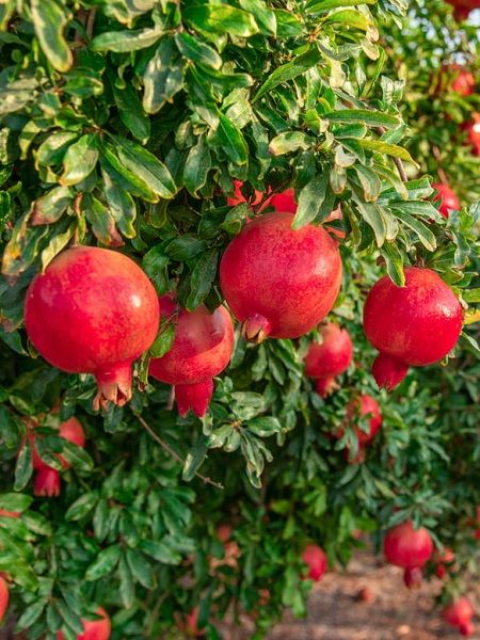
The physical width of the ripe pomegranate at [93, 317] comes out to 4 inches.
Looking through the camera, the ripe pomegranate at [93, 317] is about 27 inches away.
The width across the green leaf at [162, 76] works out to 1 inch.
